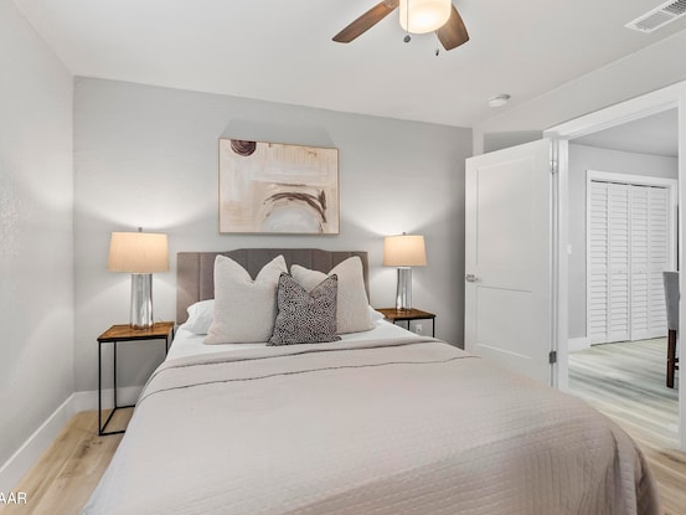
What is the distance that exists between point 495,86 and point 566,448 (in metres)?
2.68

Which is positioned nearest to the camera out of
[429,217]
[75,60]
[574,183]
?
[75,60]

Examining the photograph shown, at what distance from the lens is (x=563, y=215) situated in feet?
10.3

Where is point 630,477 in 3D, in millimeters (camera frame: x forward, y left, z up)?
(1360, -1000, -765)

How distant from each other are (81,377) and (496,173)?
3.83 metres

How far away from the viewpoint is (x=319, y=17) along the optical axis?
2069 mm

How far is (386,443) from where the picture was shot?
1.12 meters

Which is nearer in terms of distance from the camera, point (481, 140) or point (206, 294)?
point (206, 294)

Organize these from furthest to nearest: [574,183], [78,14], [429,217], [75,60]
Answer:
[574,183], [429,217], [75,60], [78,14]

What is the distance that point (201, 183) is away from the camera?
9.83 ft

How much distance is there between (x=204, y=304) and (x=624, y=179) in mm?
5571

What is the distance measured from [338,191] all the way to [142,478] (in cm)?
279

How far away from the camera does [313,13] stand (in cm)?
202

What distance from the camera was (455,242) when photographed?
3.98 metres

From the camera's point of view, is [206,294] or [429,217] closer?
[206,294]

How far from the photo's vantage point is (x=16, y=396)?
1877 millimetres

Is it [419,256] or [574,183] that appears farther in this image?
[574,183]

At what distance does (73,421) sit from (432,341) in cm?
256

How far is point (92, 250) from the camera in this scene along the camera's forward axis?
2.72 m

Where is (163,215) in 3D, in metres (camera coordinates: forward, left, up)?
(2.89, 1.43, 0.34)

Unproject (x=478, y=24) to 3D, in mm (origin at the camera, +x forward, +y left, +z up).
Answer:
(2160, -762, 1324)

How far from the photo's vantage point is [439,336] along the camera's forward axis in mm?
3896

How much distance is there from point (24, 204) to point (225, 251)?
4.44 ft
